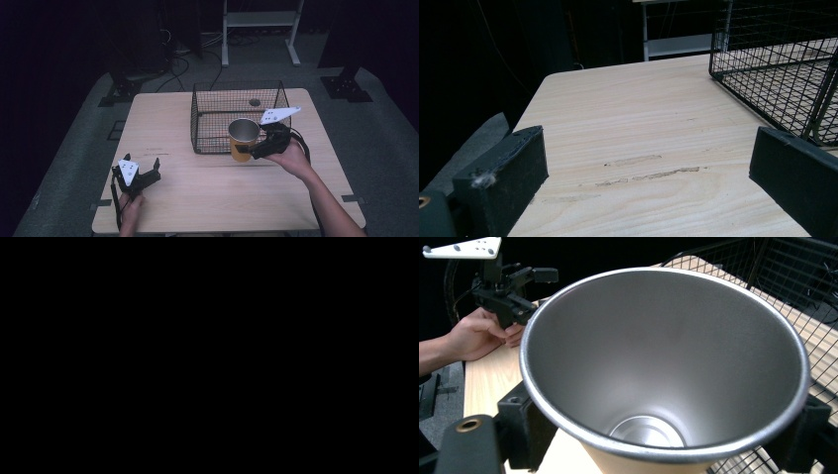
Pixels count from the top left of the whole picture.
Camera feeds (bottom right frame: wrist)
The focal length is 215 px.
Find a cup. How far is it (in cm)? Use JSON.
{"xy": [666, 369], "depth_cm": 11.6}
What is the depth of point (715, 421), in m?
0.09
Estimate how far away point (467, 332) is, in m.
0.33
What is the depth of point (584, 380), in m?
0.10
